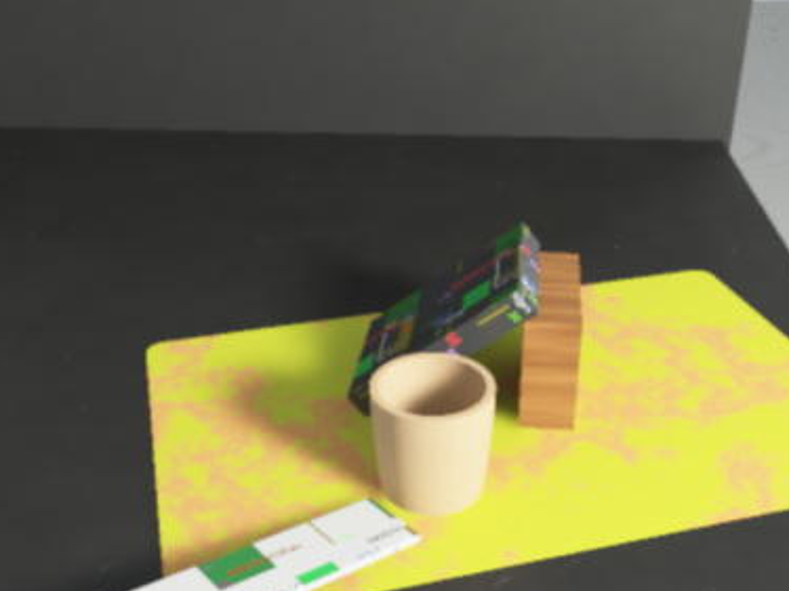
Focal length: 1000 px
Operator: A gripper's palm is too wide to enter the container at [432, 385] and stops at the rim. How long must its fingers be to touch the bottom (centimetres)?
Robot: 7 cm
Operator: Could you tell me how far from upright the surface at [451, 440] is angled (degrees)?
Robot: 2°
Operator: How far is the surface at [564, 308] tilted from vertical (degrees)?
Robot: 90°
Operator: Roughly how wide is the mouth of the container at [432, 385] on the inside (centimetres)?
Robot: 7 cm
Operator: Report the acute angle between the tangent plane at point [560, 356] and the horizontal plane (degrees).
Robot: 90°
